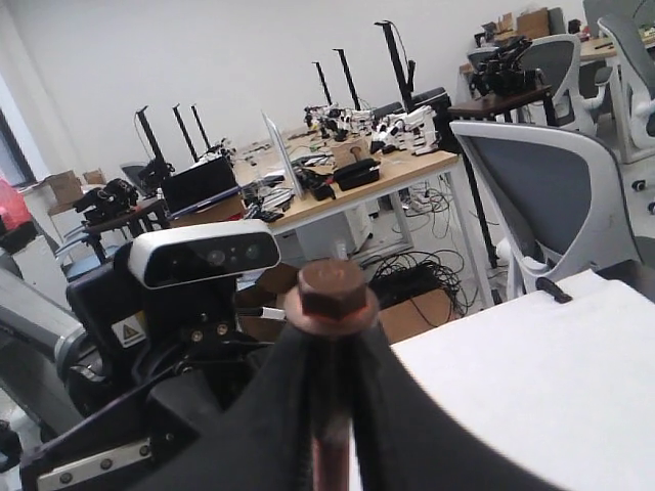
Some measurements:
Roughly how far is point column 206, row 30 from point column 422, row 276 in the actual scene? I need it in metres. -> 3.28m
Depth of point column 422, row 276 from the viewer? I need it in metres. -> 2.25m
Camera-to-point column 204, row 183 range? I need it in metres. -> 2.11m
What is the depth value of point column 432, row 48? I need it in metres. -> 4.80m
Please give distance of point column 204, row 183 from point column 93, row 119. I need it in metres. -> 3.00m
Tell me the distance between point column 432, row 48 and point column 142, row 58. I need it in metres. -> 2.66m
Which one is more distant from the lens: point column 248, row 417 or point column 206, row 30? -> point column 206, row 30
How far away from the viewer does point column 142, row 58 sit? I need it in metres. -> 4.44m
